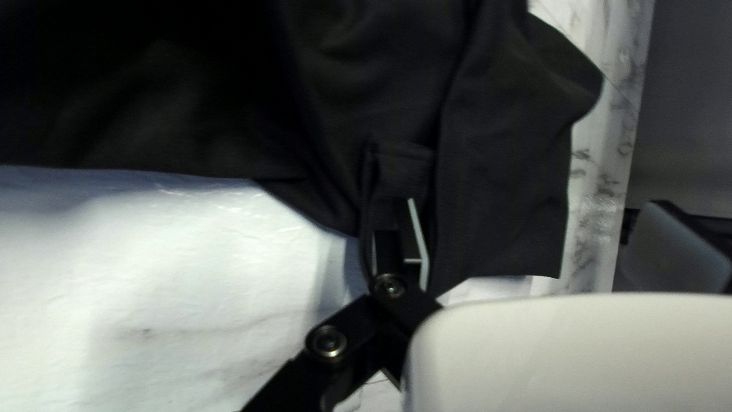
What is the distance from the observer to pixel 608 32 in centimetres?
45.5

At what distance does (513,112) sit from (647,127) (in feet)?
1.537

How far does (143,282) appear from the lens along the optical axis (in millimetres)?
153

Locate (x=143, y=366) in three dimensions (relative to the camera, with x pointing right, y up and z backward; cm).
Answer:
(-8.2, -6.1, -15.6)

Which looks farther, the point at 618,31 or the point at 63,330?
the point at 618,31

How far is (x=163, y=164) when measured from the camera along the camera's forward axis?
134mm

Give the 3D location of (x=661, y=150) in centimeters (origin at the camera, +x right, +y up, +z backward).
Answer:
(42.4, 7.9, -55.4)

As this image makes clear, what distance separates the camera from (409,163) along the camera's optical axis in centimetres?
20.2

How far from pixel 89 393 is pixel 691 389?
17.3 centimetres

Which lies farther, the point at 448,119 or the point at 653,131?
the point at 653,131

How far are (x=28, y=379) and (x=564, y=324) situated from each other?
161 millimetres

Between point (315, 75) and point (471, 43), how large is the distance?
90 millimetres

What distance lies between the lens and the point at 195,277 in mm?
167

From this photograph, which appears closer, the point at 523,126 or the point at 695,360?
the point at 695,360

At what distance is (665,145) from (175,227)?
0.642 meters

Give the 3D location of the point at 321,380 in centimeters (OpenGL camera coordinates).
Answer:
(-0.7, -3.9, -9.0)

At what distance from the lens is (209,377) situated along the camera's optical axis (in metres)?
0.174

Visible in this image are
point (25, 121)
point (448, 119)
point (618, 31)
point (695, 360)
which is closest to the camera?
point (695, 360)

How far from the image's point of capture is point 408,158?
0.660 feet

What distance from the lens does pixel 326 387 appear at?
8.8 centimetres

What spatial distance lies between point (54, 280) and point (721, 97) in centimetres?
70.7

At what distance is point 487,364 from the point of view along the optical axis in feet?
0.225

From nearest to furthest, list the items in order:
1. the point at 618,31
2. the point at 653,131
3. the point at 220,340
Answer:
the point at 220,340, the point at 618,31, the point at 653,131
